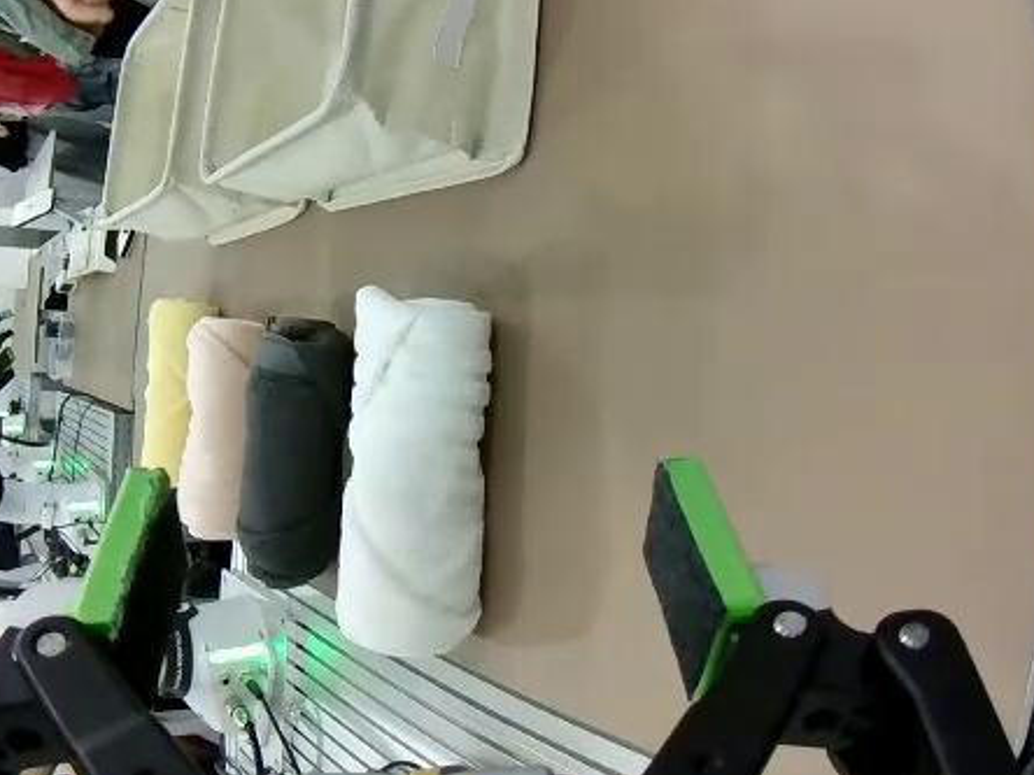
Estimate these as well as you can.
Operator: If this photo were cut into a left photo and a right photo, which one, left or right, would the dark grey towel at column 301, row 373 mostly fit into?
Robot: Left
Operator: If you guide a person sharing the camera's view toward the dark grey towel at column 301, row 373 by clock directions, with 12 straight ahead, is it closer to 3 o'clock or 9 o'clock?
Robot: 9 o'clock
